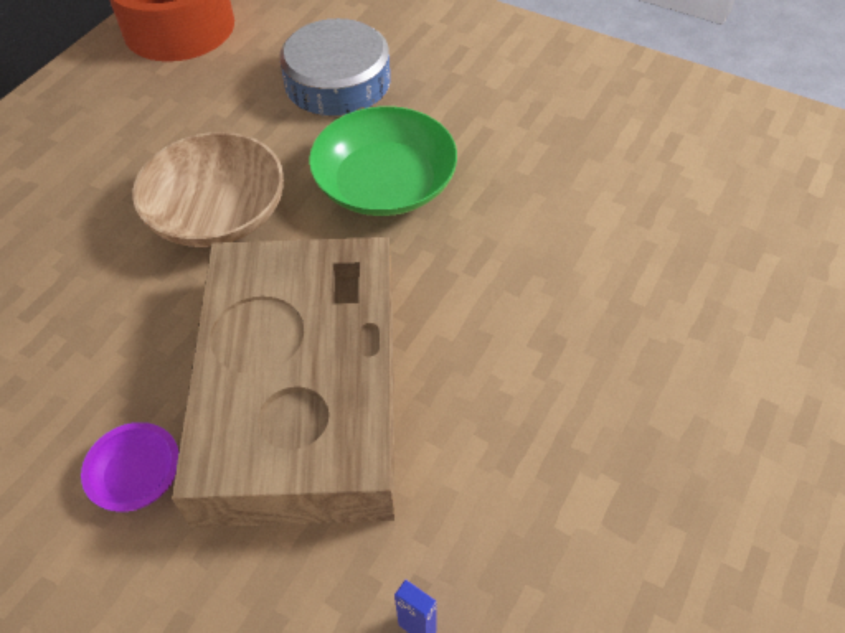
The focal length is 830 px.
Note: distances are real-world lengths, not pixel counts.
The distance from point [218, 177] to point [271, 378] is 20 centimeters.
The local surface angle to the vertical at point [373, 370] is 90°.
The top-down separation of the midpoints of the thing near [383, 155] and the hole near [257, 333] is 17 centimeters.
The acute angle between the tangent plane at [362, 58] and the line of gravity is 90°.
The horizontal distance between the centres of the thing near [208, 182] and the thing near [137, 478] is 20 centimeters.
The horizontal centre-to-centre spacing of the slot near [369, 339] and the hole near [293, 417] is 6 centimeters.
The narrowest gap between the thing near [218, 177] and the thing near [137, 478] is 12 centimeters.
